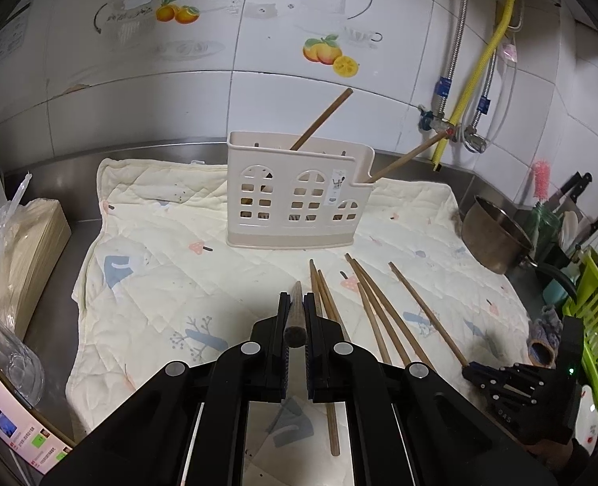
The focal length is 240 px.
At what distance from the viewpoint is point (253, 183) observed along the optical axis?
0.881ft

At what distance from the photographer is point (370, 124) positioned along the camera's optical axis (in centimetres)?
39.9

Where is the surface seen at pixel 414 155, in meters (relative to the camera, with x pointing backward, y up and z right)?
(-0.265, 0.107, 0.142)

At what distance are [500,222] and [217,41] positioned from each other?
2.260 ft

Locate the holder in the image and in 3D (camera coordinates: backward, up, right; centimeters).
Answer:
[295, 192], at (-28.6, 5.9, -0.4)

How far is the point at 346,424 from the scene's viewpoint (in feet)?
0.57

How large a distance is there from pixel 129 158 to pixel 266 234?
24.0 centimetres

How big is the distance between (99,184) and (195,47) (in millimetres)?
243

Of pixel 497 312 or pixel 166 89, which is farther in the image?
pixel 497 312

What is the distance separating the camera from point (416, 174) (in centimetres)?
47.5

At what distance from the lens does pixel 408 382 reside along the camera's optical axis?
0.06 m

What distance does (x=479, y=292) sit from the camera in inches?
13.18

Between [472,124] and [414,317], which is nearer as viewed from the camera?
[414,317]

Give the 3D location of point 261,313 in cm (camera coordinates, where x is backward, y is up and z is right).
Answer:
(-25.6, -7.6, -4.1)

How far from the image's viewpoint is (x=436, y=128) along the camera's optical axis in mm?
384

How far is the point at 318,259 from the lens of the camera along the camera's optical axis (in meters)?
0.34

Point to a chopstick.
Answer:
(296,311)

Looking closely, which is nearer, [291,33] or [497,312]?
[291,33]

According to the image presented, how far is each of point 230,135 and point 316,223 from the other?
6.19 inches
